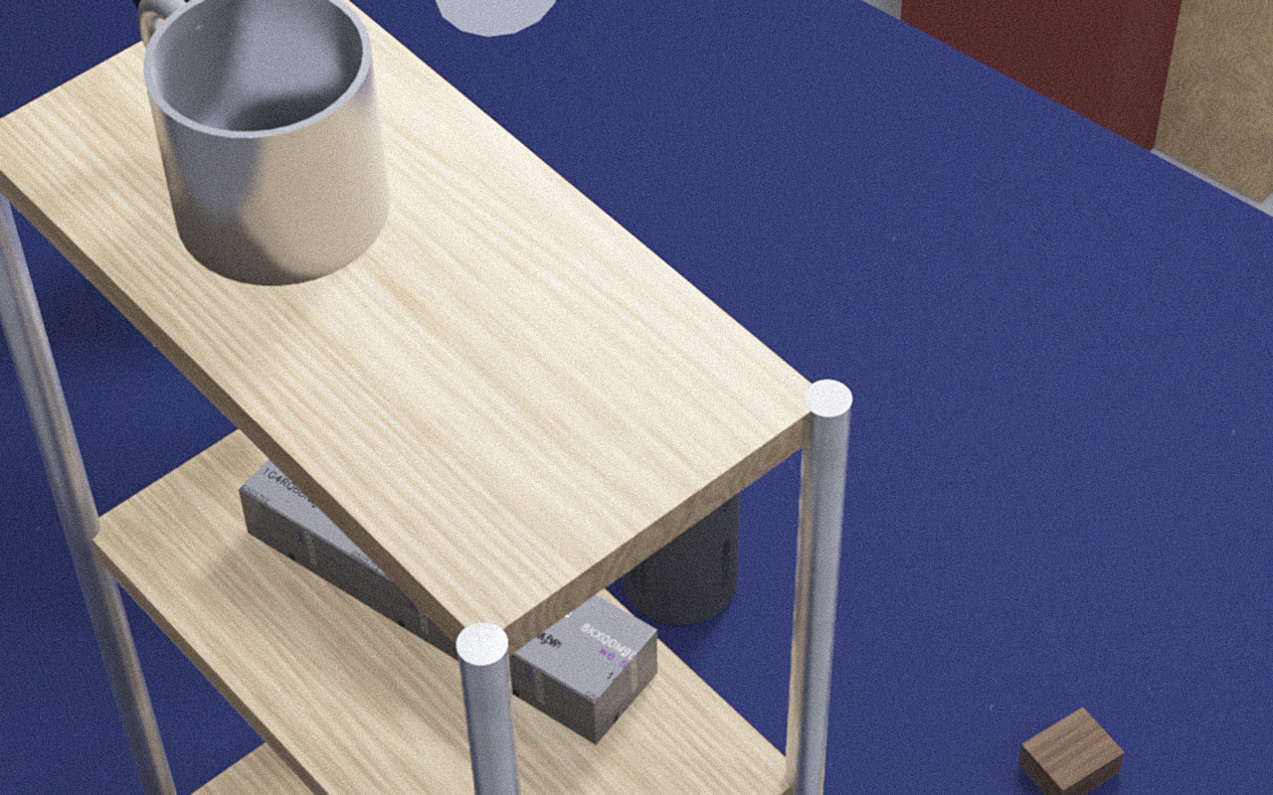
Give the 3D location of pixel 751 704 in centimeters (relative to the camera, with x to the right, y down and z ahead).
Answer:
(6.3, 16.9, 146.4)

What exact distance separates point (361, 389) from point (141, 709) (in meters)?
0.44

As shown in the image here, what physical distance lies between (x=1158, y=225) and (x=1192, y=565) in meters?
0.27

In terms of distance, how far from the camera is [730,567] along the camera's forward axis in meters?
1.48

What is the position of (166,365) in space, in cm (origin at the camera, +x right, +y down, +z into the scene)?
(-28.8, -2.0, 162.7)

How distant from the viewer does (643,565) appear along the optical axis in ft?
4.79

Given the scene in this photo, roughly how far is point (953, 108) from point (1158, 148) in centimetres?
104.3

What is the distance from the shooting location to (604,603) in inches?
44.87

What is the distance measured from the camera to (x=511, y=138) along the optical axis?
1015 millimetres

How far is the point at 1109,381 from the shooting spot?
5.275ft

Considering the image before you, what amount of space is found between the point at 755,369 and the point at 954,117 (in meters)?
0.85

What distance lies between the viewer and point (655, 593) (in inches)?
58.02

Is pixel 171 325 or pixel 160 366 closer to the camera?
pixel 171 325

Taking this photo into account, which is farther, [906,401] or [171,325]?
[906,401]

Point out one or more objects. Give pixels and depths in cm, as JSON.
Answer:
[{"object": "block", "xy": [1071, 756], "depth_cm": 141.6}]

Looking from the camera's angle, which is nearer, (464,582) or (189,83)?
(464,582)

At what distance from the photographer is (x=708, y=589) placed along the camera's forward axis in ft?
4.83

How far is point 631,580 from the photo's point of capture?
148.4cm
